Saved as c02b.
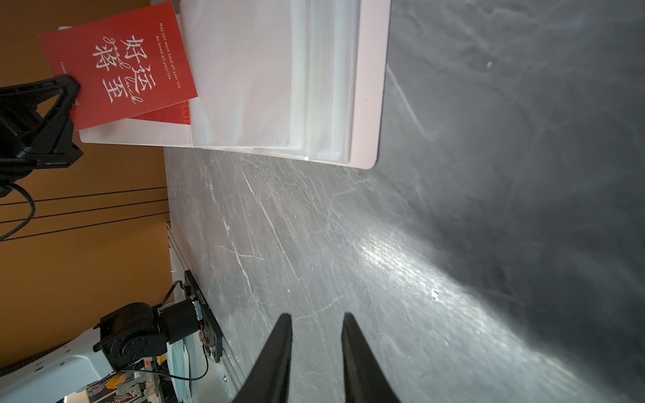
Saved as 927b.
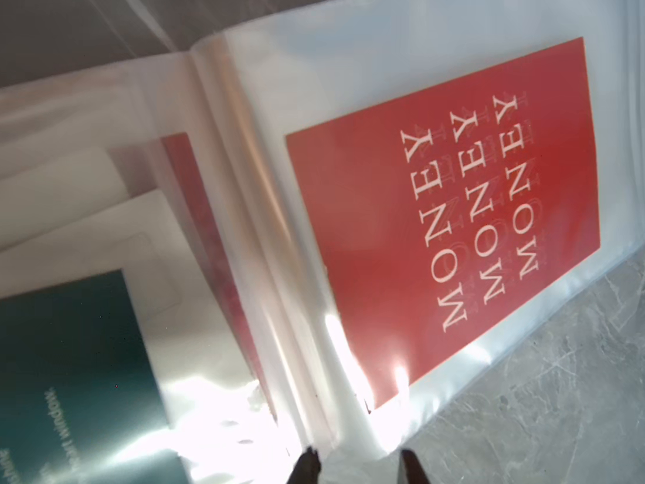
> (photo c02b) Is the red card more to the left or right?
Left.
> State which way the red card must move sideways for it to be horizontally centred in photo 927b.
Left.
